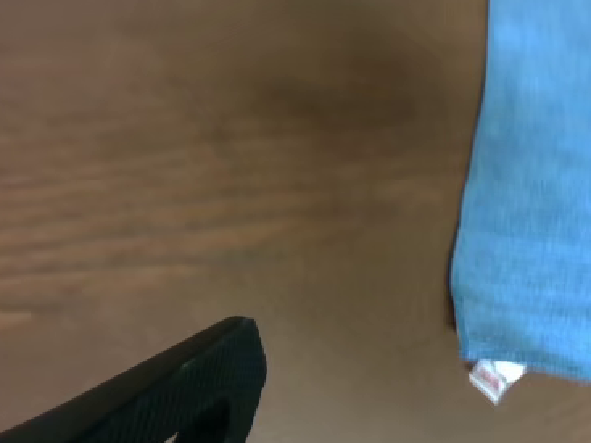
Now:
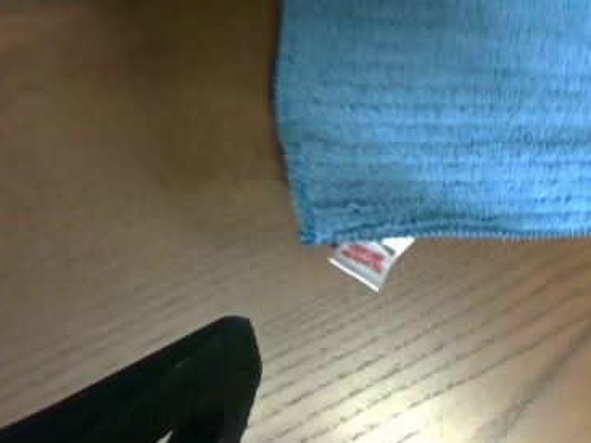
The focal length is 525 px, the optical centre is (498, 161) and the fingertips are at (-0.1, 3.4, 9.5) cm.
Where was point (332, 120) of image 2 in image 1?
[480, 286]
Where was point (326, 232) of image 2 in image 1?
[473, 351]
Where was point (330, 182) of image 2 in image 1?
[477, 324]
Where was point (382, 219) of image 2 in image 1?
[505, 349]
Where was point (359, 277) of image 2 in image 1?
[485, 390]
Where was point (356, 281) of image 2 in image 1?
[483, 394]
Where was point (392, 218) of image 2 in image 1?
[511, 349]
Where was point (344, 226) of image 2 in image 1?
[484, 349]
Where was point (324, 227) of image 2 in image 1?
[472, 348]
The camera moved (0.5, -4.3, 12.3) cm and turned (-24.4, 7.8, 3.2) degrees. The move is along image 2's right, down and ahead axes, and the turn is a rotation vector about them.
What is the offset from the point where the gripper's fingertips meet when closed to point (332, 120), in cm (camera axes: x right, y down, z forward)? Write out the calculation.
Match in image 1: (480, 286)
Lens distortion: small
Corrected for the turn = (480, 286) rotated by (24.4, -7.8, -3.2) degrees = (408, 62)
Shift in x = 408 - 332 = 76 px
Pixels from centre = 408 - 498 = -90 px
Depth = (focal length * move right - pixels from centre * move ahead) / shift = (525 * 0.5 - (-90) * 12.3) / 76 = (262.5 - (-1107)) / 76 = 1369.5 / 76 = 18.0 cm
Right of the camera = (x - centre x) * depth / focal length = (332 - 498) * 18.0 / 525 = -5.7 cm
Down from the camera = (y - centre y) * depth / focal length = (120 - 161) * 18.0 / 525 = -1.4 cm
Offset = (right, down, depth) - fingertips = (-5.7, -1.4, 18.0) - (-0.1, 3.4, 9.5) = (-5.6, -4.8, 8.5) cm
Between the fingers? no
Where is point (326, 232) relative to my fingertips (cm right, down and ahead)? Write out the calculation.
Match in image 1: (473, 351)
Lens distortion: small
Corrected for the turn = (473, 351) rotated by (24.4, -7.8, -3.2) degrees = (407, 123)
Shift in y = 123 - 232 = -109 px
Pixels from centre = 123 - 161 = -38 px
Depth = (focal length * move down - pixels from centre * move ahead) / shift = (525 * (-4.3) - (-38) * 12.3) / (-109) = (-2257.5 - (-467.4)) / (-109) = -1790.1 / (-109) = 16.4 cm
Right of the camera = (x - centre x) * depth / focal length = (326 - 498) * 16.4 / 525 = -5.4 cm
Down from the camera = (y - centre y) * depth / focal length = (232 - 161) * 16.4 / 525 = 2.2 cm
Offset = (right, down, depth) - fingertips = (-5.4, 2.2, 16.4) - (-0.1, 3.4, 9.5) = (-5.3, -1.2, 6.9) cm
Between the fingers? no
